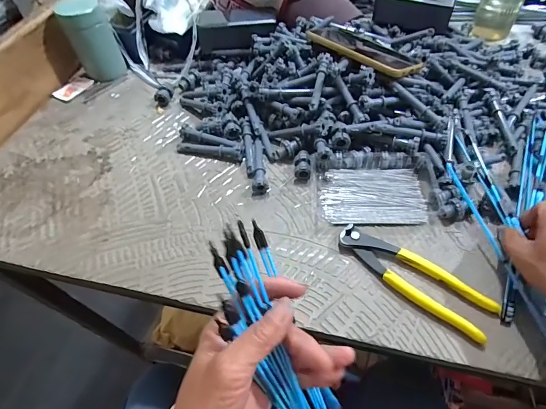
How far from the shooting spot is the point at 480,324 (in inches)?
12.96

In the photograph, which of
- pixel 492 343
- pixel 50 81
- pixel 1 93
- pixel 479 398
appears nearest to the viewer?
pixel 492 343

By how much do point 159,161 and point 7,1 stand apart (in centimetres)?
247.8

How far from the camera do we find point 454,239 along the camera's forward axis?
386 millimetres

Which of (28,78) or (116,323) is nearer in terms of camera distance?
(28,78)

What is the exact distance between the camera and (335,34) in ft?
1.942

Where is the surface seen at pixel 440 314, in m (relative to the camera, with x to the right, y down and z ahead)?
(0.163, 0.107, 0.333)

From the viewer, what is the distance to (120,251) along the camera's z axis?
40.8 cm

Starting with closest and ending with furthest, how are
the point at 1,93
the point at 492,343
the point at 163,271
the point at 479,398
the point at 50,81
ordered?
the point at 492,343, the point at 163,271, the point at 1,93, the point at 50,81, the point at 479,398

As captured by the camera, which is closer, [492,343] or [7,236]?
[492,343]

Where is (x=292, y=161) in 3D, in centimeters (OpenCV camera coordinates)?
(2.6, -5.7, 46.6)

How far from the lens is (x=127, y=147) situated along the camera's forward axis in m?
0.509

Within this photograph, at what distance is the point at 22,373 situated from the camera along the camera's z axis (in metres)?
1.100

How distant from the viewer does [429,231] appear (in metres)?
0.393

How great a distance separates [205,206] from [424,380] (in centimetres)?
36.4

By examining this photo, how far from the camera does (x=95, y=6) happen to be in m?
0.550

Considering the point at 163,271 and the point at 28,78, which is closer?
the point at 163,271

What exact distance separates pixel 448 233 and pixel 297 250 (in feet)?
0.570

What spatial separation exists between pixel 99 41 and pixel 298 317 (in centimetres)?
51.9

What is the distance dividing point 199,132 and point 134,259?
0.644 ft

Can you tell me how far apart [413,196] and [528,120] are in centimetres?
21.2

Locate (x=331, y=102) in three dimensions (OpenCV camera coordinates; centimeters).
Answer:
(7.9, -13.7, 46.4)

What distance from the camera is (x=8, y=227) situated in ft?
1.425
